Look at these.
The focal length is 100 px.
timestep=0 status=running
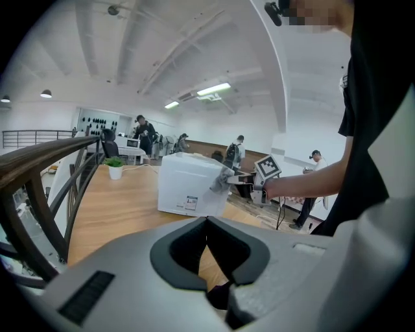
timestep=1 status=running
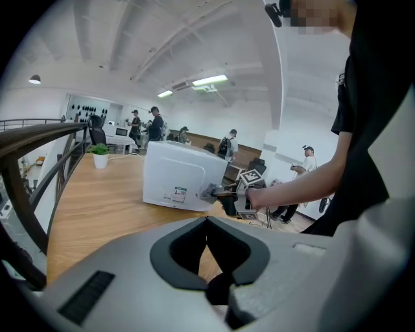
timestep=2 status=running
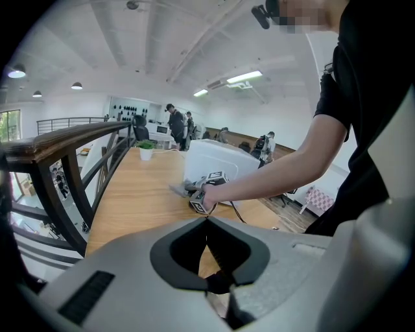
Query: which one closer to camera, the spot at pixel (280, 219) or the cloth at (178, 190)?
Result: cloth at (178, 190)
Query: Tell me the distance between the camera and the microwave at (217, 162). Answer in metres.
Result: 0.40
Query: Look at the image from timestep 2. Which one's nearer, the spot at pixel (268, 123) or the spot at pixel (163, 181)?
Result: spot at pixel (163, 181)
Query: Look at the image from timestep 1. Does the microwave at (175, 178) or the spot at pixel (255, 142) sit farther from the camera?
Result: spot at pixel (255, 142)
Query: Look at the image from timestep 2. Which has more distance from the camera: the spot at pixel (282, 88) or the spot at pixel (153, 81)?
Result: spot at pixel (153, 81)
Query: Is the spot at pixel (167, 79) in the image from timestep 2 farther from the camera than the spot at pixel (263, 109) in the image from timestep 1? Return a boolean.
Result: true
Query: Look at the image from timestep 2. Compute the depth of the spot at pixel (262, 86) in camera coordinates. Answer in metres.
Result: 2.56
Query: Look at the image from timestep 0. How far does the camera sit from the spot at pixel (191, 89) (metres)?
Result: 3.29
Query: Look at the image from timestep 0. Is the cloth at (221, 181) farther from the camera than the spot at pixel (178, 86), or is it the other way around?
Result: spot at pixel (178, 86)
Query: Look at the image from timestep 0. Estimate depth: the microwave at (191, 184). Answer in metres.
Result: 0.39
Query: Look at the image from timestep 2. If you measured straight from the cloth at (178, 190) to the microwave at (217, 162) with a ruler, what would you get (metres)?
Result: 0.22
